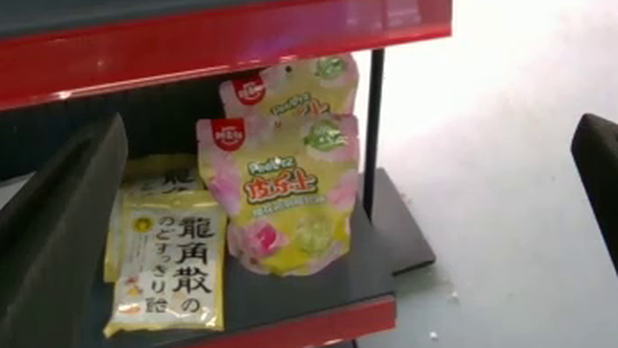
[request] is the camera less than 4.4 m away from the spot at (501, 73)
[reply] yes
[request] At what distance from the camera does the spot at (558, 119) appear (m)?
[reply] 1.74
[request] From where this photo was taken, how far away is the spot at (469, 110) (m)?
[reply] 1.76
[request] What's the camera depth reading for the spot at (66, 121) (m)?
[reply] 0.78
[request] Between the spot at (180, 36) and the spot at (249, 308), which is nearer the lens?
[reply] spot at (180, 36)
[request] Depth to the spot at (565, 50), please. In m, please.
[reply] 1.96
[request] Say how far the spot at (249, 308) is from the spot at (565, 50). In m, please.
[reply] 1.68
